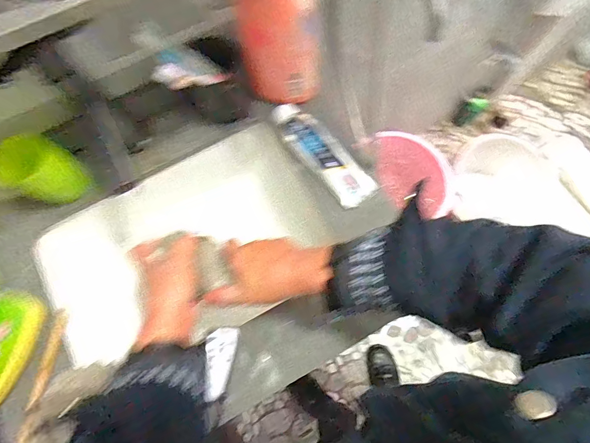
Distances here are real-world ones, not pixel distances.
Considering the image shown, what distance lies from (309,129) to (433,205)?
0.664 m

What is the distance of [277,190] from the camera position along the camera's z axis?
2.107 feet

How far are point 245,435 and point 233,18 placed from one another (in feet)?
3.667

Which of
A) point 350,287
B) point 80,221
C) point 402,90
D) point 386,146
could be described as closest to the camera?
point 350,287

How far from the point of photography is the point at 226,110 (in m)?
0.566

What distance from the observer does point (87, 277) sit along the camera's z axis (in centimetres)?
62.1

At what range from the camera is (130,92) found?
0.529m

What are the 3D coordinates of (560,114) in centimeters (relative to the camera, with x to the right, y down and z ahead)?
(99.8, -40.3, 125.6)

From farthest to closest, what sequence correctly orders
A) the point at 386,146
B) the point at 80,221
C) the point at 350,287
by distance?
the point at 386,146 > the point at 80,221 > the point at 350,287

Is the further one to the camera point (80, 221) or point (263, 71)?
point (80, 221)

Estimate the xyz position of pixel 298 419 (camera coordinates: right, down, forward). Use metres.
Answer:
(0.016, 0.623, 1.137)

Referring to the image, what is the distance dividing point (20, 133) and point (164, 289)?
0.304 metres

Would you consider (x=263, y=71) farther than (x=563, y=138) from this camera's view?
No

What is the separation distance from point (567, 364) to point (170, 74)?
1.544 ft

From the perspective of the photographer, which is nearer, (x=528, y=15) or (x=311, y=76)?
(x=311, y=76)

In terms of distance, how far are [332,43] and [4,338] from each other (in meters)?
0.655

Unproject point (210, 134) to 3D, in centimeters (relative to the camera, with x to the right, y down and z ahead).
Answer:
(-13.5, -14.3, 60.3)

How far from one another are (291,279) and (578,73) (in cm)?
154.8

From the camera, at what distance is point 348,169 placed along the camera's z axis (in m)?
0.530

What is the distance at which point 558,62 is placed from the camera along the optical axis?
1.281m

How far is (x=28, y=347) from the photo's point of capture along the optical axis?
49.6cm

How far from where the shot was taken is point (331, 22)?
24.34 inches

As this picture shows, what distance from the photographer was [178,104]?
559 millimetres
